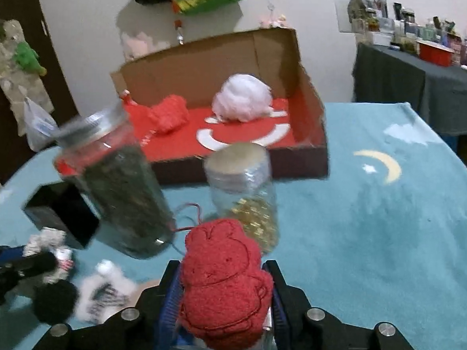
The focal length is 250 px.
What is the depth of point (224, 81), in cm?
42.0
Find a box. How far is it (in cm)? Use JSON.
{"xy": [56, 205], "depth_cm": 19.6}
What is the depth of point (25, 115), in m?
0.981
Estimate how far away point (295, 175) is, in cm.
23.9
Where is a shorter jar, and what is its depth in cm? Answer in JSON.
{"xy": [237, 171], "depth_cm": 13.9}
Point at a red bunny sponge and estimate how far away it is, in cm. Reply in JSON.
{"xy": [226, 301], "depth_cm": 8.5}
